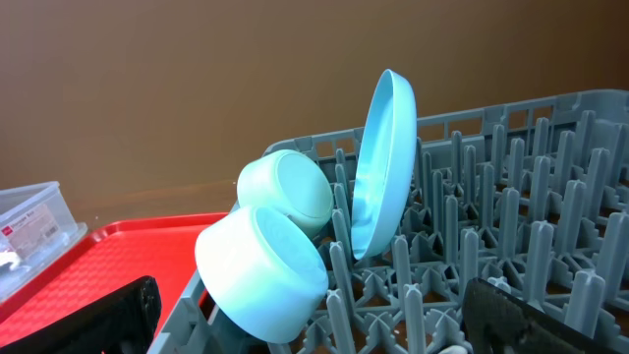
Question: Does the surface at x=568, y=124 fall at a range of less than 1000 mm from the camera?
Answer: yes

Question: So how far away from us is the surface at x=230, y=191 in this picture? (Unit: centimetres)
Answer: 62.4 cm.

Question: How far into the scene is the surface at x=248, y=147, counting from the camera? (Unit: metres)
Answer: About 0.644 m from the camera.

